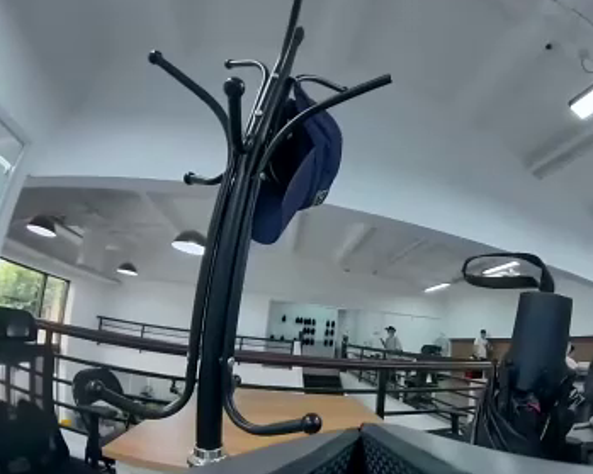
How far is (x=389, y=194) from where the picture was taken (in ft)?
7.54

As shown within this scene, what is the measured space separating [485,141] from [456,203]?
1077 millimetres

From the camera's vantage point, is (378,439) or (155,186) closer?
(378,439)

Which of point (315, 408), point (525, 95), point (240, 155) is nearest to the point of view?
point (240, 155)

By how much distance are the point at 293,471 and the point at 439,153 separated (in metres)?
3.07

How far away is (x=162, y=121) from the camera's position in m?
2.36

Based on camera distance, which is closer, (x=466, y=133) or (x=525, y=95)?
(x=525, y=95)

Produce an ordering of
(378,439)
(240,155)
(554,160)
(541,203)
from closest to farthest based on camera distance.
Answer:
(378,439), (240,155), (554,160), (541,203)

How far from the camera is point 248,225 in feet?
1.14

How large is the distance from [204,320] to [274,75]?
398 millimetres

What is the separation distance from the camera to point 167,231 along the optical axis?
5038 millimetres

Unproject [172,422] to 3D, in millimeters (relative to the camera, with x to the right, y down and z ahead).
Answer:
(-524, 673, 823)

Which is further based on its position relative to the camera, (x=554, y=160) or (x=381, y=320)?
(x=381, y=320)

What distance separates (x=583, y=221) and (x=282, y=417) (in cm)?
503.8

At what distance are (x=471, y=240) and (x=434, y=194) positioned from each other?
623 millimetres

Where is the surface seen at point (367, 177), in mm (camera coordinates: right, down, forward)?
(634, -564, 2329)

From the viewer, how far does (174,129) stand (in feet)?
7.66

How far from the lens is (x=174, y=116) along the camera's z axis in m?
2.38

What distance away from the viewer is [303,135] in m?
0.40

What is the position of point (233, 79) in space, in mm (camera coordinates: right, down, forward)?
(-71, -167, 269)

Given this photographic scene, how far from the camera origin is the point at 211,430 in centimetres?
25.8

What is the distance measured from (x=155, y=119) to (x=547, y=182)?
15.701ft

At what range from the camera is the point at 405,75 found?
233.1 centimetres
